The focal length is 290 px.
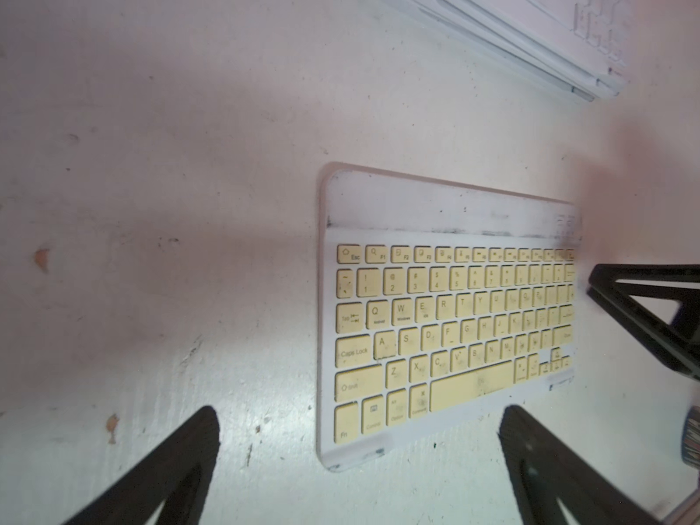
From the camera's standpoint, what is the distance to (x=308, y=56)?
0.14m

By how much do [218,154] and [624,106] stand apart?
0.39 meters

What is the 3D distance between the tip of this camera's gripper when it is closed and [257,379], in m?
0.06

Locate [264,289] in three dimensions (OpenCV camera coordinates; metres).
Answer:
(-0.039, 0.012, 0.138)

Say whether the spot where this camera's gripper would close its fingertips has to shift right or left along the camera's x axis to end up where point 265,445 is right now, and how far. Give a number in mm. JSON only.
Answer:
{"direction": "left", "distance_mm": 43}

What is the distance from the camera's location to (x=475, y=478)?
21.4cm

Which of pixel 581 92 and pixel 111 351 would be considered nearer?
pixel 111 351

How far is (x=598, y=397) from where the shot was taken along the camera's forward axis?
29.5cm

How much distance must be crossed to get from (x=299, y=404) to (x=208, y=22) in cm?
16.6

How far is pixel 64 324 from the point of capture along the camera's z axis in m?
0.11

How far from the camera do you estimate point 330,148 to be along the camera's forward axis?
148 millimetres

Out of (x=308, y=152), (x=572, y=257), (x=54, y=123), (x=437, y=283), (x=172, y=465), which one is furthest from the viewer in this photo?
(x=572, y=257)

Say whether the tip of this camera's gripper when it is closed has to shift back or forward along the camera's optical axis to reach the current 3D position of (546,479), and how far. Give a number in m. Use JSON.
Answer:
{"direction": "back", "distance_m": 0.022}

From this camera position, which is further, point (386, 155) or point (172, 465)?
point (386, 155)

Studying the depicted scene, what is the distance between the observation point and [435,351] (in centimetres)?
19.1

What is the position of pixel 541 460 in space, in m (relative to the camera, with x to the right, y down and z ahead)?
(0.050, 0.048, 0.075)

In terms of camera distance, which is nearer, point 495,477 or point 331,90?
point 331,90

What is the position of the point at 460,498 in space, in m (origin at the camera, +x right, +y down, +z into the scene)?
(0.078, 0.156, 0.207)

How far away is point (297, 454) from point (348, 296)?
0.08 m

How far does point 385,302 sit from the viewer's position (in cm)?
16.9

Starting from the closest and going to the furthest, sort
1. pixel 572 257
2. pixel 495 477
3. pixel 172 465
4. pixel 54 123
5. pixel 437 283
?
pixel 172 465, pixel 54 123, pixel 437 283, pixel 495 477, pixel 572 257

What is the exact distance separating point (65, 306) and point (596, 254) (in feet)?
1.24

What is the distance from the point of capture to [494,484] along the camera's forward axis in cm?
22.5

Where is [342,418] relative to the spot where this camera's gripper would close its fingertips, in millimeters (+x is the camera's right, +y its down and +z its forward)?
(-7, 30, 64)

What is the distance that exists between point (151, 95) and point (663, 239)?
1.697 ft

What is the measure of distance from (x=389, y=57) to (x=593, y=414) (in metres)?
0.36

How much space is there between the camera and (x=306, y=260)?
0.480 feet
